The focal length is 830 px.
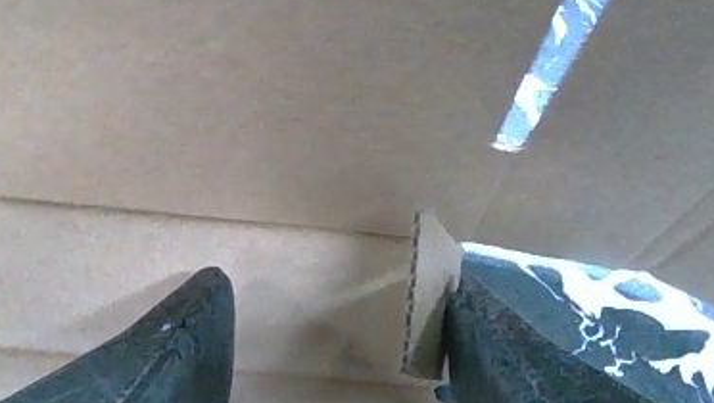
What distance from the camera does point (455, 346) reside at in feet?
0.444

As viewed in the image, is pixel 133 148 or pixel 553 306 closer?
pixel 133 148

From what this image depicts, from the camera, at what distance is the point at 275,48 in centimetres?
10.7

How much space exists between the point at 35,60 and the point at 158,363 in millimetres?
46

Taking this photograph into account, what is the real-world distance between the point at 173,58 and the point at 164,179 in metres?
0.036

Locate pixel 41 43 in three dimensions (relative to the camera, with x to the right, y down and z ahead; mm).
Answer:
(-42, -21, 110)

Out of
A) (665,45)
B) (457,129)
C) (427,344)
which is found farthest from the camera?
(427,344)

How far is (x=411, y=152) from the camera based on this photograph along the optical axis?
127 mm

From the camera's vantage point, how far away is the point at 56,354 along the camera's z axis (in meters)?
0.149

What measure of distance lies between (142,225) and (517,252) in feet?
0.240

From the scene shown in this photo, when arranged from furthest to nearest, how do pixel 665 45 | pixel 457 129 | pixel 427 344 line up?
1. pixel 427 344
2. pixel 457 129
3. pixel 665 45

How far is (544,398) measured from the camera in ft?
0.295

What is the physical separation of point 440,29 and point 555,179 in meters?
0.039

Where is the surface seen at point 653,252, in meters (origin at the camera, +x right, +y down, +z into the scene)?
(0.053, 0.009, 0.148)

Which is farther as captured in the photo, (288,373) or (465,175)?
(288,373)

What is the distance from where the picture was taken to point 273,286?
0.508 ft

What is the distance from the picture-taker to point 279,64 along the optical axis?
0.110 m

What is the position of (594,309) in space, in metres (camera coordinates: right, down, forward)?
(0.047, 0.021, 0.164)

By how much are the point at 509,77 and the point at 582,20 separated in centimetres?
1.4

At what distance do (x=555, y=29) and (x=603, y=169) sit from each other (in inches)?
1.34

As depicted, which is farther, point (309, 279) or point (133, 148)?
point (309, 279)

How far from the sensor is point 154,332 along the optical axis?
11.3cm

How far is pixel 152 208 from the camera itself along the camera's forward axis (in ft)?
0.505
